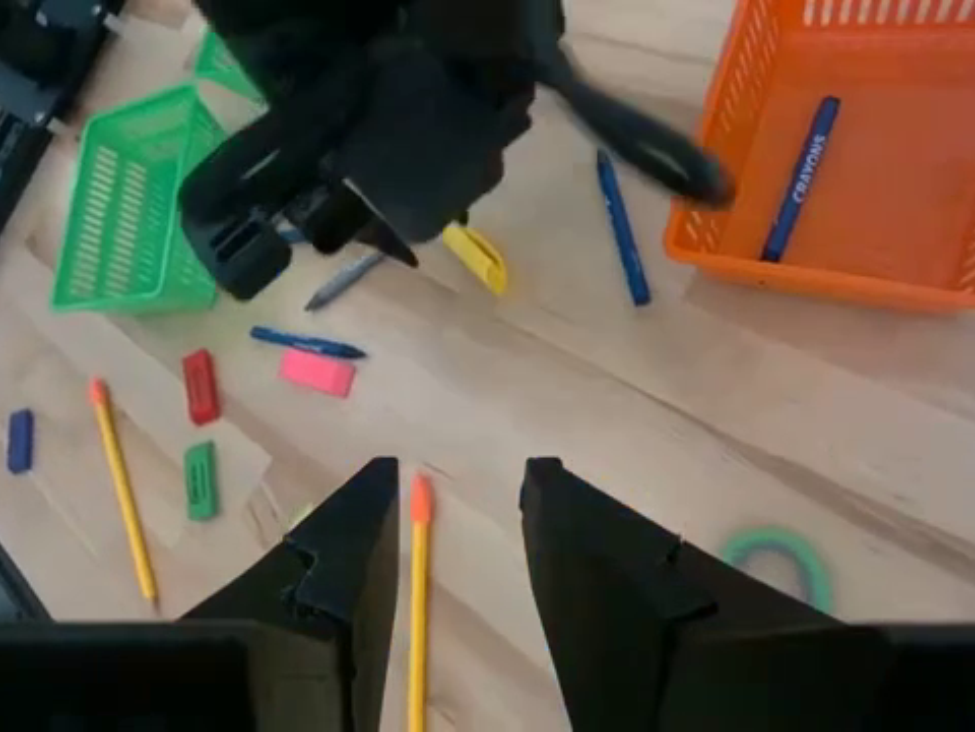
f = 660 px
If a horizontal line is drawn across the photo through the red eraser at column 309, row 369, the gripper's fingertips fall below it.
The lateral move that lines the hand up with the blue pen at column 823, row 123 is 17 cm right.
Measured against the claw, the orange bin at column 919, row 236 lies right.
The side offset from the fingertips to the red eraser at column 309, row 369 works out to 7 cm left.
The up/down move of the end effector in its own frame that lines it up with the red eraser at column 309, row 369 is 8 cm down.
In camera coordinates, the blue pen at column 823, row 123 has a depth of 29 cm.
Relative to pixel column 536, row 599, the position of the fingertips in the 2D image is higher.
